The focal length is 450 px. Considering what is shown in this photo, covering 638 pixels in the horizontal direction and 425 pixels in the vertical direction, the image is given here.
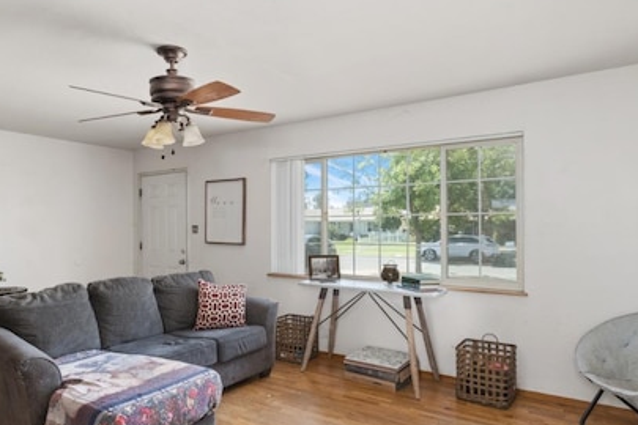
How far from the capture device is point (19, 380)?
6.82 feet

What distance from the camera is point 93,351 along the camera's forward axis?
277 centimetres

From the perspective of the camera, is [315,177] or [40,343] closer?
[40,343]

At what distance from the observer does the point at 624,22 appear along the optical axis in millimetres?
2638

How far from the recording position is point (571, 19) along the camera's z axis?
8.38 ft

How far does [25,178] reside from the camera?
4.76 m

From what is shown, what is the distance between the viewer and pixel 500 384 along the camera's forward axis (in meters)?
3.37

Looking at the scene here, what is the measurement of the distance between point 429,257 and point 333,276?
860 millimetres

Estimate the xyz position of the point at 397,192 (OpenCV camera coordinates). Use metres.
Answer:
(0.69, -0.18, 4.25)

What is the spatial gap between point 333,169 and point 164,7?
2.73 metres

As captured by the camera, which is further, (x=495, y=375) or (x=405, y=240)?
(x=405, y=240)

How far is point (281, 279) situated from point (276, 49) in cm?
264

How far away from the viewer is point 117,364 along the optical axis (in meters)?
2.48

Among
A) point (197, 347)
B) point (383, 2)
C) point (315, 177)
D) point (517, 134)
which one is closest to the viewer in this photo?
point (383, 2)

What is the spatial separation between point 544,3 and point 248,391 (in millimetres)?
3102

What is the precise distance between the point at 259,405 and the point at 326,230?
192cm

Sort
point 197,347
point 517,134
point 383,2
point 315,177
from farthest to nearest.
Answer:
point 315,177 > point 517,134 > point 197,347 > point 383,2

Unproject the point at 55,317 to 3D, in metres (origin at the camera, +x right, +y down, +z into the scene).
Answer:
(-1.65, 0.66, 2.66)

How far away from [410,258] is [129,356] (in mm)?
2527

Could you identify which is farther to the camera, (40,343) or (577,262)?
(577,262)

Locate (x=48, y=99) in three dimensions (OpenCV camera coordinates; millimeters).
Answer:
(-2234, -928, 3503)

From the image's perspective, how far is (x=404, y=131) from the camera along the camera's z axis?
411 cm

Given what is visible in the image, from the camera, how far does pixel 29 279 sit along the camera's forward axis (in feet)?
15.7
